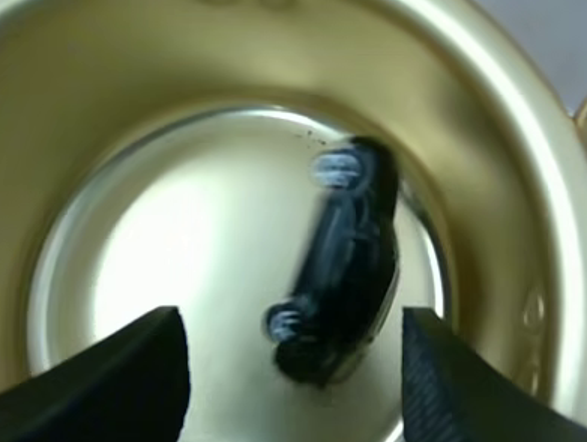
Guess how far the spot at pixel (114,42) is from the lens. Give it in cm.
16 cm.
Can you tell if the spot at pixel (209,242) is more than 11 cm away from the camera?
Yes.
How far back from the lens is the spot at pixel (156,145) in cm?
19 cm.
